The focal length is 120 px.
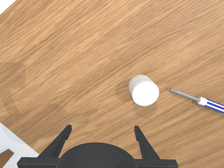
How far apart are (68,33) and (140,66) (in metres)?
0.12

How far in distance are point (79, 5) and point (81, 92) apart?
0.13 meters

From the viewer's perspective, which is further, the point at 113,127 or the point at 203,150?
the point at 203,150

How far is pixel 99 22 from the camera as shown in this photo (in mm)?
173

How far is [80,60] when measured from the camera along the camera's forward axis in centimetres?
19.1

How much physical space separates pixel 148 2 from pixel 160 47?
0.207 feet

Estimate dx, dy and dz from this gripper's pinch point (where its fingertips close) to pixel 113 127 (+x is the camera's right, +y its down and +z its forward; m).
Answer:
(0.014, 0.034, 0.096)

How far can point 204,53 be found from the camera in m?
0.19

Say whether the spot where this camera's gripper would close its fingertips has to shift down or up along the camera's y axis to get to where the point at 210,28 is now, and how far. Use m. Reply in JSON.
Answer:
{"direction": "up", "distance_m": 0.133}

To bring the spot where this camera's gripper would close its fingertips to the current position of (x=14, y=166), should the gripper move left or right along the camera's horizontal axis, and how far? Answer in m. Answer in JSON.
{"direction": "left", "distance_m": 1.240}

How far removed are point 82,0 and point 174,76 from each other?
181mm

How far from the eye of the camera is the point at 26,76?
198mm

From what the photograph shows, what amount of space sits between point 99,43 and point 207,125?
0.855 feet

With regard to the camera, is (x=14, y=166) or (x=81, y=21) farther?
(x=14, y=166)

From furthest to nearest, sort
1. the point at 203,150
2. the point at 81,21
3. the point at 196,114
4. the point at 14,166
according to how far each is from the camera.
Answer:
the point at 14,166, the point at 203,150, the point at 196,114, the point at 81,21

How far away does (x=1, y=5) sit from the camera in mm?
939

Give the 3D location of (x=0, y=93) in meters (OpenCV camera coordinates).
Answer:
(-0.191, 0.017, 0.208)

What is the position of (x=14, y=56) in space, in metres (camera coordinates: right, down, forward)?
(-0.149, -0.042, 0.186)

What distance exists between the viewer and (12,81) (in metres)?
0.20

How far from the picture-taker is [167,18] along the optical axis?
17.3 cm

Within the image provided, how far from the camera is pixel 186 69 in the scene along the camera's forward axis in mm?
201

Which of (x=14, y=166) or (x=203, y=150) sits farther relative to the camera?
(x=14, y=166)

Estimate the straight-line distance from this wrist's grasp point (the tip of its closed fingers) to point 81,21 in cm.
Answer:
14.6

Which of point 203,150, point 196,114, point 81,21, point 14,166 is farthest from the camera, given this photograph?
point 14,166

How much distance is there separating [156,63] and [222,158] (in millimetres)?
285

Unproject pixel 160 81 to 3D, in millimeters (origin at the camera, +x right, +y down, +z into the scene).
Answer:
(82, -5, 207)

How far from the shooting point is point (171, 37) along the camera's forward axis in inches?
7.19
